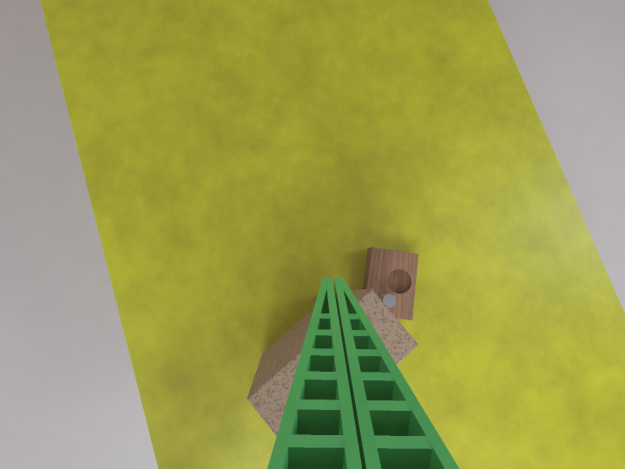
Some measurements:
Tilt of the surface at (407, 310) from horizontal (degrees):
0
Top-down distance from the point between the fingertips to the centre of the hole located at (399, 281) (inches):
5.3
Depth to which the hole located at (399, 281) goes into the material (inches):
0.4
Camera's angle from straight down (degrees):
10
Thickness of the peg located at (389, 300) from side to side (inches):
0.6
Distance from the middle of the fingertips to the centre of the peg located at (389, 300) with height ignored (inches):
4.4
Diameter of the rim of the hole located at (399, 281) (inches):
1.3
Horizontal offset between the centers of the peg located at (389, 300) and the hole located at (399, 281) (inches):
1.3
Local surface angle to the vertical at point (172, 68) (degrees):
90
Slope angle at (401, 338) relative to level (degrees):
0
